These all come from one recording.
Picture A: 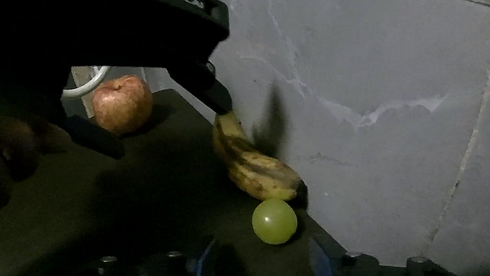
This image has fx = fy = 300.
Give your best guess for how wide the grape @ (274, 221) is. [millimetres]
28 millimetres
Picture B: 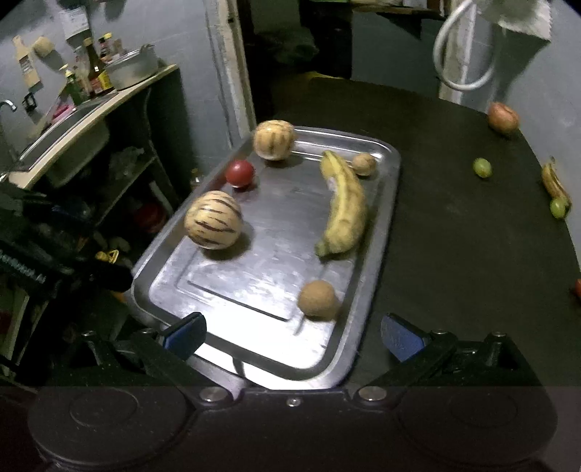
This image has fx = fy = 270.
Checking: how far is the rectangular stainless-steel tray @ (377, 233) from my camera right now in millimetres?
233 millimetres
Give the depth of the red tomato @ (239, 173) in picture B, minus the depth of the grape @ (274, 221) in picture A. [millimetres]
117 millimetres
